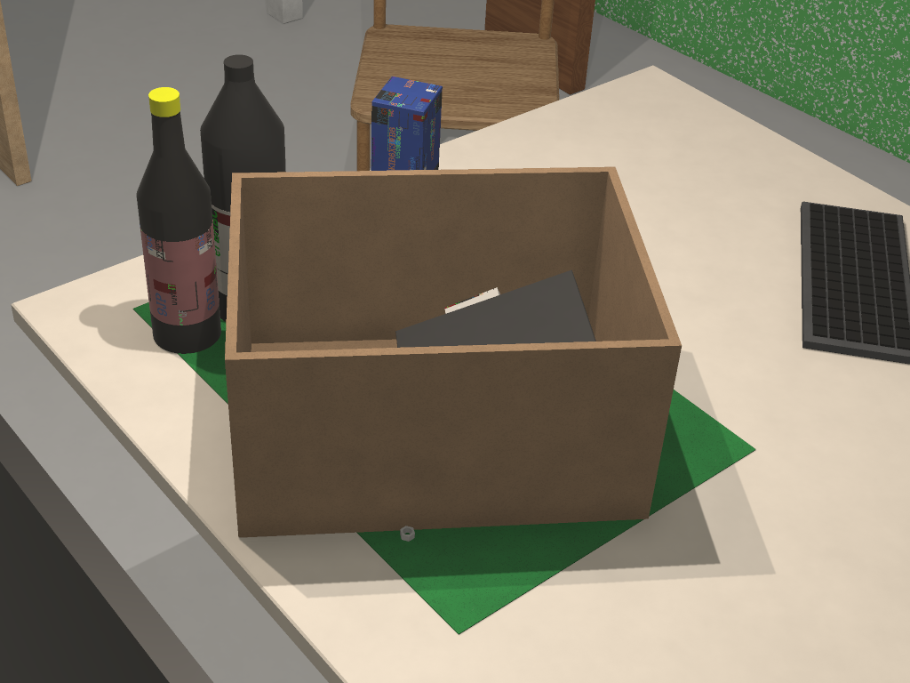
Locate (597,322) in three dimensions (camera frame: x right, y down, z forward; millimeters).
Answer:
(157, -21, 1503)

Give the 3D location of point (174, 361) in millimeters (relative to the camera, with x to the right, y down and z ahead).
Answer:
(-309, 22, 1500)

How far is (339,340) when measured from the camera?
153.3 centimetres

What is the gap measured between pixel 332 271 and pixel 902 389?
0.646m

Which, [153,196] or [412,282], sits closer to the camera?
[153,196]

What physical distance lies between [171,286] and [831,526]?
724 mm

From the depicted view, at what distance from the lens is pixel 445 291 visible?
4.941ft

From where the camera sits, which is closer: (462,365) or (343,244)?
(462,365)

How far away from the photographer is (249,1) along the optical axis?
13.952ft

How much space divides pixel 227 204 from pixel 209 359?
17.6 cm

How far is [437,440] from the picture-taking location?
4.093 ft

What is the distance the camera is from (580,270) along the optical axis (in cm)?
150.8

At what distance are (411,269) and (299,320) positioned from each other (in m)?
0.138

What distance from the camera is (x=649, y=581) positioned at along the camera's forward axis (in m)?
1.283

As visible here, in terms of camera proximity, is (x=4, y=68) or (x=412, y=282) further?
(x=4, y=68)

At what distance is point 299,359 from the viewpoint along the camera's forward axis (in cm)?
117.1

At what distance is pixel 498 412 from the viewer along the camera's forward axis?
123.4 cm
